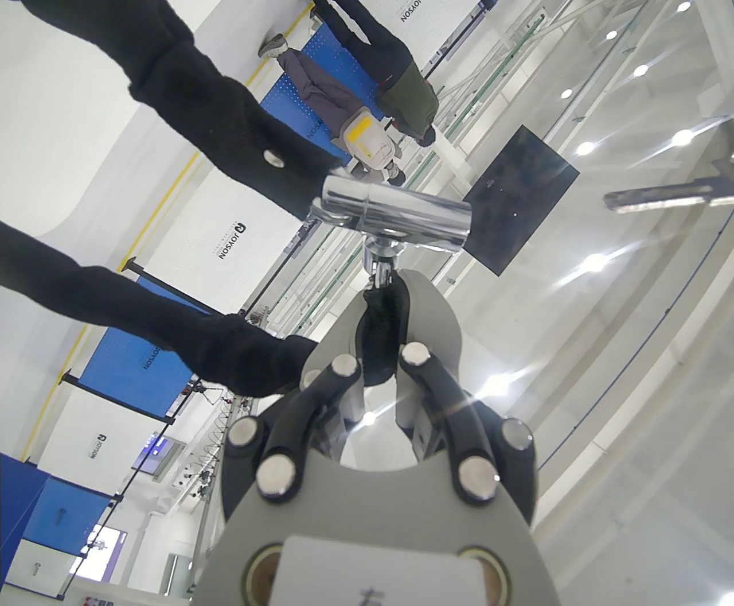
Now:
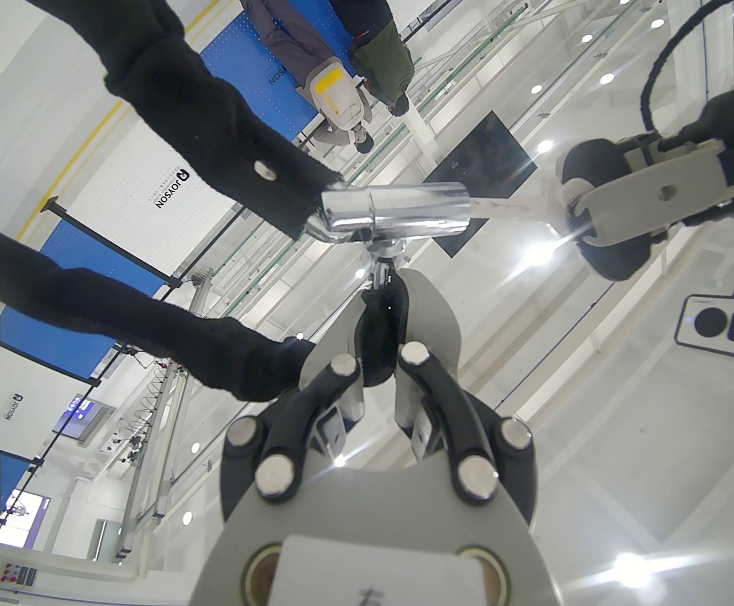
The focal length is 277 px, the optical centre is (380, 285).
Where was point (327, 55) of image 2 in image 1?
[357, 107]
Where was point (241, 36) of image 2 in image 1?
[282, 98]
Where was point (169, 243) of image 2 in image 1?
[231, 289]
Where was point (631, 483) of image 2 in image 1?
[733, 508]
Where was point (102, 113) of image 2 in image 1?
[170, 182]
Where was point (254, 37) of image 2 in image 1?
[293, 97]
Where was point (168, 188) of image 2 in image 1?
[228, 241]
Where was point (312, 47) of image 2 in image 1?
[343, 101]
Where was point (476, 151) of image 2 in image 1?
[511, 165]
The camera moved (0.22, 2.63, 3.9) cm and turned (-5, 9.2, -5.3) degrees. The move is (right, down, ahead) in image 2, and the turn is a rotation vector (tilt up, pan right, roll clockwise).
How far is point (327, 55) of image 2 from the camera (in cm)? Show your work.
Match in image 1: (357, 107)
Lens distortion: too large to triangulate
Estimated depth ~ 195.8 cm
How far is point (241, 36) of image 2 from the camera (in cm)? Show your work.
Match in image 1: (282, 98)
Lens distortion: too large to triangulate
Estimated depth ~ 208.2 cm
